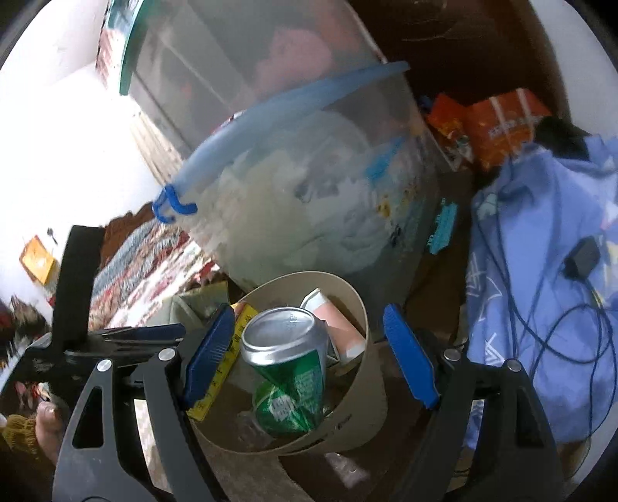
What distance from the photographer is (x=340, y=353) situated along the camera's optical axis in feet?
0.73

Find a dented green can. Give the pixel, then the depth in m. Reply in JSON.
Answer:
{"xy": [286, 363], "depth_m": 0.123}

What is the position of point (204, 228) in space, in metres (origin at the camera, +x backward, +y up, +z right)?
(-0.369, 0.033, -0.173)

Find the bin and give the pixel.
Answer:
[371, 406]

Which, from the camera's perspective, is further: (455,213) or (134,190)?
(134,190)

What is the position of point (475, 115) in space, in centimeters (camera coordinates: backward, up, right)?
(-53.4, 42.3, 53.1)

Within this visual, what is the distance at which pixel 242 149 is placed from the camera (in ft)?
0.61

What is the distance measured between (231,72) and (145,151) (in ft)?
7.83

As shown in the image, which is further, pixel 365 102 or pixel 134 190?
pixel 134 190

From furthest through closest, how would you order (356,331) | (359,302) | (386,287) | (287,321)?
(386,287) > (356,331) > (359,302) > (287,321)

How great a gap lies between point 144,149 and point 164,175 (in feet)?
1.31

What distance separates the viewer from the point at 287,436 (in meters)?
0.13

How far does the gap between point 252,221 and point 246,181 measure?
0.186 ft

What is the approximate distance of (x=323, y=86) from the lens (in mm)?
200

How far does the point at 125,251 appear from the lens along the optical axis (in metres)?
1.67

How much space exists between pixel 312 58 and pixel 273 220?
0.833ft

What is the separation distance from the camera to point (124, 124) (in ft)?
5.59

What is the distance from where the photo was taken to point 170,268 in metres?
1.04

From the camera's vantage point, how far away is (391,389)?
0.29 metres
